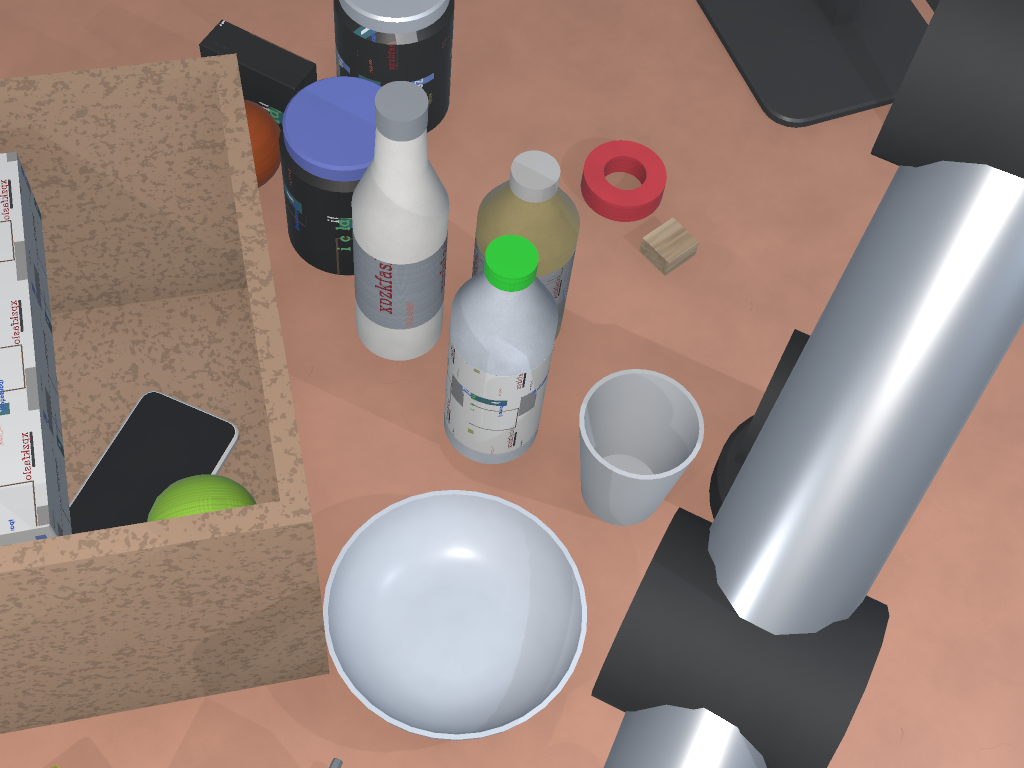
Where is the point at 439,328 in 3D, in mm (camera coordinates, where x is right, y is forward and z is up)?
(-50, 982, 38)

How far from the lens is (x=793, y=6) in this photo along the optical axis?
45.98 inches

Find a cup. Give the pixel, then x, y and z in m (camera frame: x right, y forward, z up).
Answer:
[635,441], at (0.081, 0.940, -0.038)

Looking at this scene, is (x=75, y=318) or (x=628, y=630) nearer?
(x=628, y=630)

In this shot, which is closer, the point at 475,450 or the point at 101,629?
the point at 101,629

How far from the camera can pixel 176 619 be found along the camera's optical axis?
74.4cm

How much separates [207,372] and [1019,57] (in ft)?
2.033

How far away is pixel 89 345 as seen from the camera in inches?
38.06

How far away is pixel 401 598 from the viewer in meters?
0.890

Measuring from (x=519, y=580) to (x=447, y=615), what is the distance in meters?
0.050

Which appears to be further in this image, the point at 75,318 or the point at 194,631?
the point at 75,318

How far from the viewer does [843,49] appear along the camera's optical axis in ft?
3.765

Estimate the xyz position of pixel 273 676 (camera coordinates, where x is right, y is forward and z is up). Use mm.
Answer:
(-142, 850, -174)

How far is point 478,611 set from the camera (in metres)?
0.890

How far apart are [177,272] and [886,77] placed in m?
0.576

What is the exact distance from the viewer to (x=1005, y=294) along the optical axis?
516 millimetres

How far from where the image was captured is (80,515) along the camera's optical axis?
89.5cm

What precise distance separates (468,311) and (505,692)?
0.759 ft
